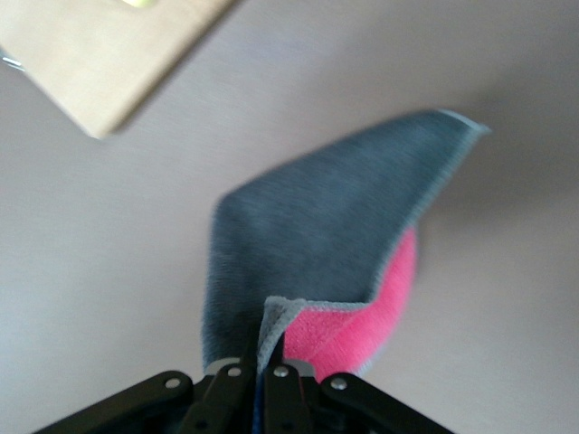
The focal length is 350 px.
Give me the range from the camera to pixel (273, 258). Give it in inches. about 8.7 inches
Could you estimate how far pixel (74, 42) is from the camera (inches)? about 7.9 inches
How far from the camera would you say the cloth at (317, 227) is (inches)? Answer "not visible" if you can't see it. about 9.0 inches
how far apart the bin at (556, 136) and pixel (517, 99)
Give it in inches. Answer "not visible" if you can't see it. not visible
